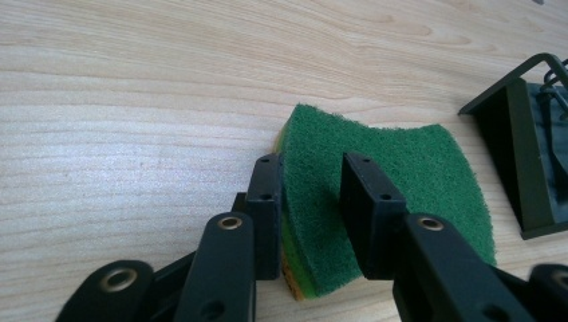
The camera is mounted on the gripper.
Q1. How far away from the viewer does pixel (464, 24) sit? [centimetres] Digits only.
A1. 28.7

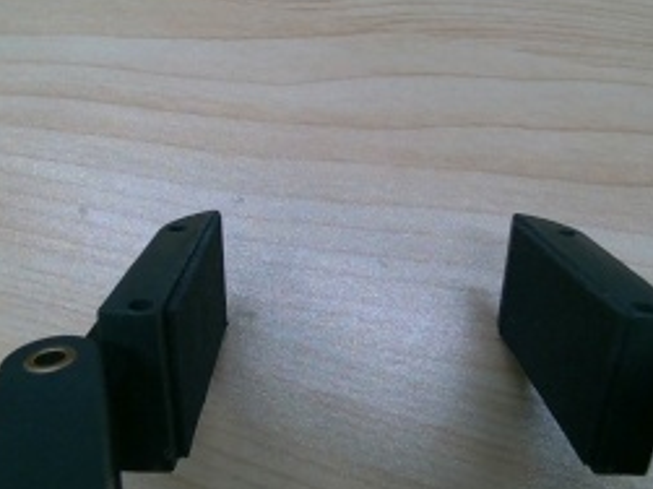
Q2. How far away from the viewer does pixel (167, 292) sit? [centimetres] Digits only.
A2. 6.9

